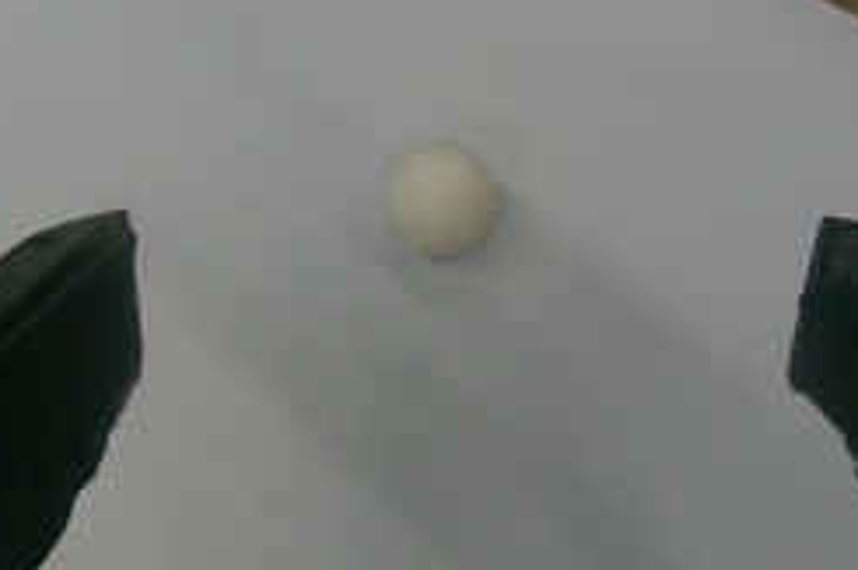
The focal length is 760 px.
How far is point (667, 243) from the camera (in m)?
0.281
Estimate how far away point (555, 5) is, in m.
0.334
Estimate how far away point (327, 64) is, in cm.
31.9
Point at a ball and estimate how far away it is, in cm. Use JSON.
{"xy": [443, 197], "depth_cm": 25.0}
